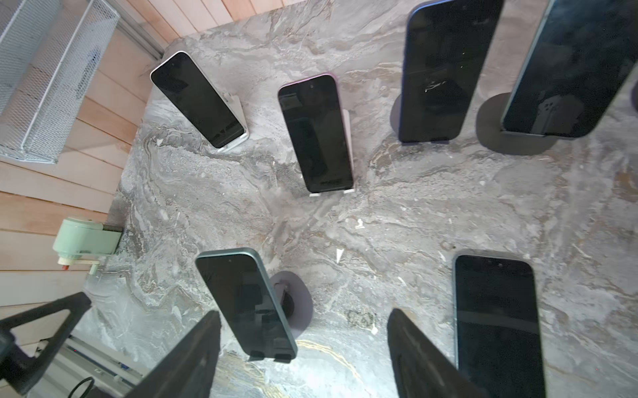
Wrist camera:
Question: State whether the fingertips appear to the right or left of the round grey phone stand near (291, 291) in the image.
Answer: right

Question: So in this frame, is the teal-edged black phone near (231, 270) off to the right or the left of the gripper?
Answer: left

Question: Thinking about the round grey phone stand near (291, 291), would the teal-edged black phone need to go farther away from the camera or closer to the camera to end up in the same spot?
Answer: farther

